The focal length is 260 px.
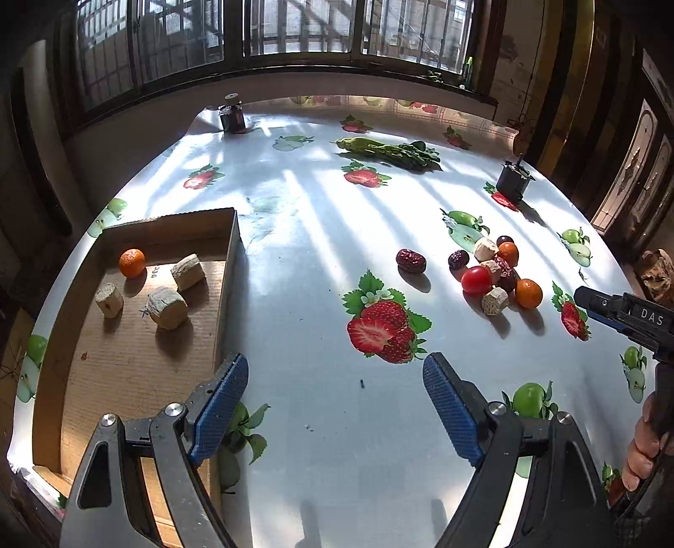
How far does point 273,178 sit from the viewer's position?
36.1 cm

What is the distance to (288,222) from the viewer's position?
0.295 metres

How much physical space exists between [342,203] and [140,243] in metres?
0.267

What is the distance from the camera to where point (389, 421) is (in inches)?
6.57

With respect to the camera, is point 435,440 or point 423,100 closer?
point 435,440

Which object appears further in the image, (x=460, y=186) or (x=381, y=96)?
(x=381, y=96)

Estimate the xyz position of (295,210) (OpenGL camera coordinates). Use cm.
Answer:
(-5.1, 9.2, -31.1)

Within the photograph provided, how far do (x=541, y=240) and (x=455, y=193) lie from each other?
170mm

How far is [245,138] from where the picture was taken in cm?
48.1

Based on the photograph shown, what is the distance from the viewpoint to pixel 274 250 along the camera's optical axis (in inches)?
10.48

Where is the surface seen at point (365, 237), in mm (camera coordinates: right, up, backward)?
(33, 51, -285)

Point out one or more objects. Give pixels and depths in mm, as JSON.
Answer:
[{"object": "lone date", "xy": [410, 260], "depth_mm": 244}, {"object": "dark jar", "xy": [233, 115], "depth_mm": 484}, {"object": "cardboard tray", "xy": [139, 366], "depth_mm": 170}, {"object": "black cup", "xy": [511, 181], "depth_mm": 370}]

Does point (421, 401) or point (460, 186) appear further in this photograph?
point (460, 186)

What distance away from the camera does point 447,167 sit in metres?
0.434

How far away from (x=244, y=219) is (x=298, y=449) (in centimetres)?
25.7

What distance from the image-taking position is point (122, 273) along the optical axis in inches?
8.45

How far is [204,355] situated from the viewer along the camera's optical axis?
0.187 meters

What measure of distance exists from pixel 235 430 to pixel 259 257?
0.551 ft
